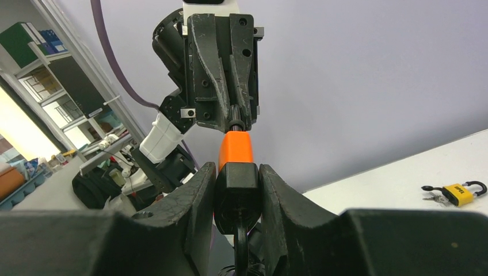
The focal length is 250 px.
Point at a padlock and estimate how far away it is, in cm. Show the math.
Pixel: (460, 196)
Edge pixels: (453, 184), (455, 205)
Apparent size = sqrt((455 - 453)**2 + (205 - 184)**2) = 21 px
True size ~ 4.7 cm
Distance = focal length * true size / apparent size = 250 * 4.7 / 21 = 56.0 cm
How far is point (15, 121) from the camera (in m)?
2.265
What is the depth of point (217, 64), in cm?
20.6
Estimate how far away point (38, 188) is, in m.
2.098
